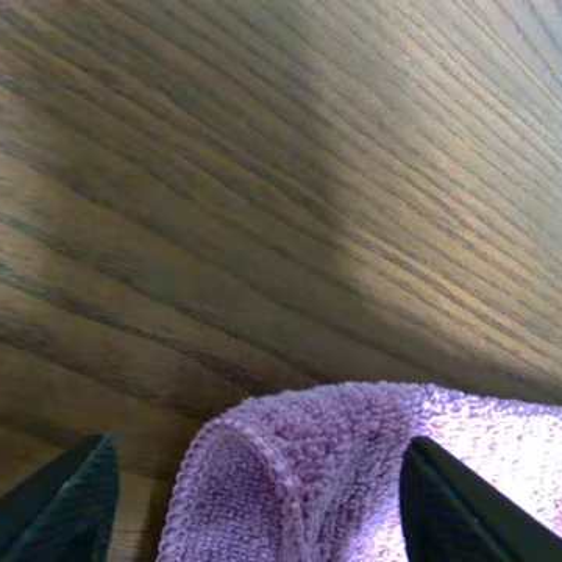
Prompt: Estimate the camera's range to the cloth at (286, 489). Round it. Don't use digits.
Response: three inches

